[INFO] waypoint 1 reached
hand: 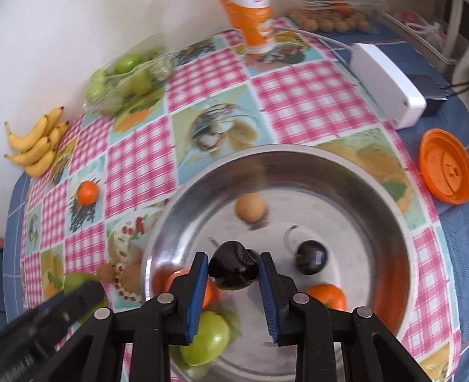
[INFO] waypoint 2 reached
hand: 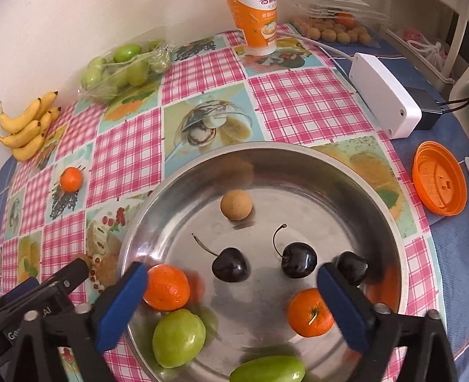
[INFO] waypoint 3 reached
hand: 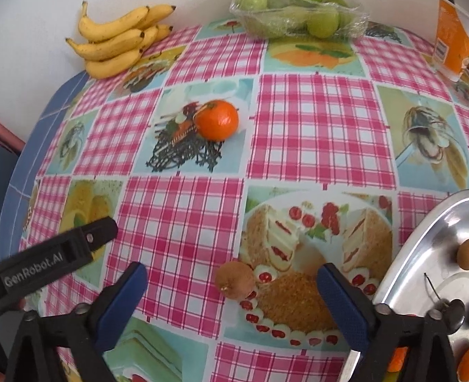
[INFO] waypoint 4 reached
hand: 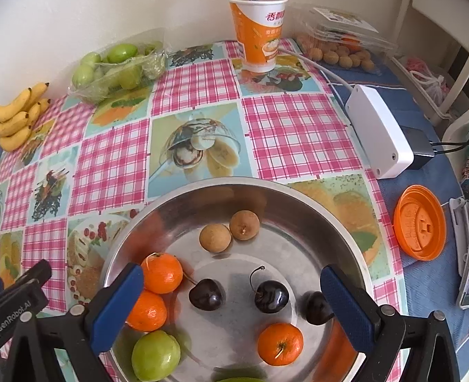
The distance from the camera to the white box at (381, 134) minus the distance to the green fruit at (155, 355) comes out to 6.3 cm.
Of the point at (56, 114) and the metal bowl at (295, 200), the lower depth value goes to the metal bowl at (295, 200).
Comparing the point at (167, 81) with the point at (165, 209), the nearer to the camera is the point at (165, 209).
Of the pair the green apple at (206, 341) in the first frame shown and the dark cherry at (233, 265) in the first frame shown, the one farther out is the green apple.
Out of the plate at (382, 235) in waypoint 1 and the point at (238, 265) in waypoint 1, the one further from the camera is the plate at (382, 235) in waypoint 1.
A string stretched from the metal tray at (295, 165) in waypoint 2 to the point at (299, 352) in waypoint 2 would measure 15.7 cm.
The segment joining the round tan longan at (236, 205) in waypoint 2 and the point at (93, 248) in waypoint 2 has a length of 18.2 cm.
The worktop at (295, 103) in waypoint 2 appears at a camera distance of 22.9 cm.
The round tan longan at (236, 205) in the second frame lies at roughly 17.0 cm from the camera.
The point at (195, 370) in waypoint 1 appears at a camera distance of 13.6 cm.
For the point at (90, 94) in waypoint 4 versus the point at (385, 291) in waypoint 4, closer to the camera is the point at (385, 291) in waypoint 4.
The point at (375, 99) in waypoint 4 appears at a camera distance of 19.5 cm.
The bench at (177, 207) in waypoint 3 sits 17.2 cm from the camera.
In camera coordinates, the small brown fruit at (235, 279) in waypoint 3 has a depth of 11.9 cm.
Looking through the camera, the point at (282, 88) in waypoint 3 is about 19.1 cm away.
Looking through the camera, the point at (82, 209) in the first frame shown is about 28.0 cm away.
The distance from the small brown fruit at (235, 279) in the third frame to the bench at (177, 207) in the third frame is 8.1 cm.
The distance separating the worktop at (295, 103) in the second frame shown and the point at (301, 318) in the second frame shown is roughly 21.9 cm.
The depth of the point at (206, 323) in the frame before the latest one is 13.1 cm.
